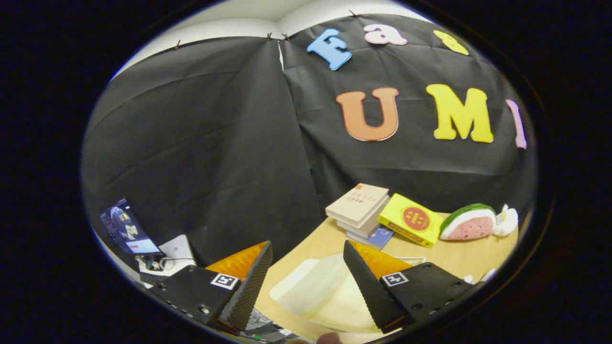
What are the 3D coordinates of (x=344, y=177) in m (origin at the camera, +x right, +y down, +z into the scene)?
(0.215, 0.025, 0.948)

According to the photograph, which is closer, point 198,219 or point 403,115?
point 403,115

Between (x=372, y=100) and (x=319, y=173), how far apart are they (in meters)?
0.632

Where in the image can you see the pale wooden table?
[459, 255]

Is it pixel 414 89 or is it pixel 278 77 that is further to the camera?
pixel 278 77

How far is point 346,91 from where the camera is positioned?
27.81 inches

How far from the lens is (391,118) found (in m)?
0.628

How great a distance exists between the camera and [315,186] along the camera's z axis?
1084mm

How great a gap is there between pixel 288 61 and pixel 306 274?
1.360m

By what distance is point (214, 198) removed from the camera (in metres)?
0.714

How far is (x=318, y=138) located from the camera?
0.919m

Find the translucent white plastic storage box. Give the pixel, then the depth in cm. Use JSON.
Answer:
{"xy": [315, 289], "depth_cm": 34.0}

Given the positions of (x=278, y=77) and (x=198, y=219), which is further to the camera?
(x=278, y=77)

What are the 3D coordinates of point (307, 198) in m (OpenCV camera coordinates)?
(-0.020, 0.184, 1.044)

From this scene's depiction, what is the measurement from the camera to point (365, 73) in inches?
23.38

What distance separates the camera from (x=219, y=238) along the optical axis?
0.734 metres

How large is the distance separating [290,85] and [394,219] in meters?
1.044

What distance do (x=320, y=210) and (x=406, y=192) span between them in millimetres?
649

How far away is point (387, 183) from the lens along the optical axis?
0.756m
